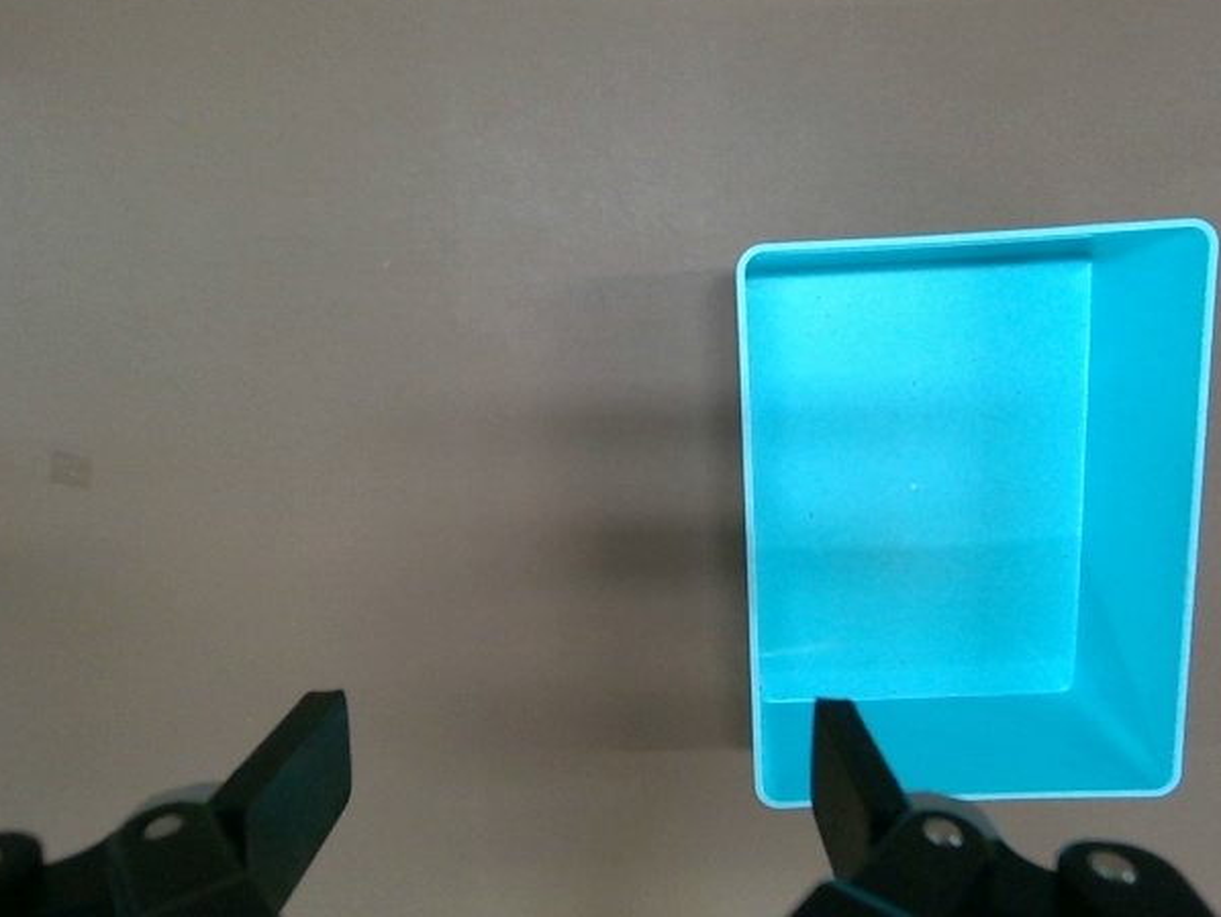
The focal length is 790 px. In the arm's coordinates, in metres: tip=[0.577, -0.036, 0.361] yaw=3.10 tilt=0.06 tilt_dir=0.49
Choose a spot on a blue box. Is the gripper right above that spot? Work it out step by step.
Blue box: at (977, 405)
Where the gripper would land: (645, 440)
Error right in the image ≈ 0.214 m
Error up in the image ≈ 0.023 m
Image right, in the arm's axes = (cos(yaw), sin(yaw)) = (cos(3.10), sin(3.10)) = (-0.999, 0.042)
Image up, in the arm's axes = (-sin(yaw), cos(yaw)) = (-0.042, -0.999)
Move = error right × image right + error up × image up = 0.214 × (-0.999, 0.042) + 0.023 × (-0.042, -0.999) = (-0.215, -0.014) m
New position = tip + move = (0.577, -0.036) + (-0.215, -0.014) = (0.362, -0.050) m
Length of the move = √((-0.215)² + (-0.014)²) = 0.215 m
Lined up (within 0.02 m)? 0.215 ≥ 0.02, so no
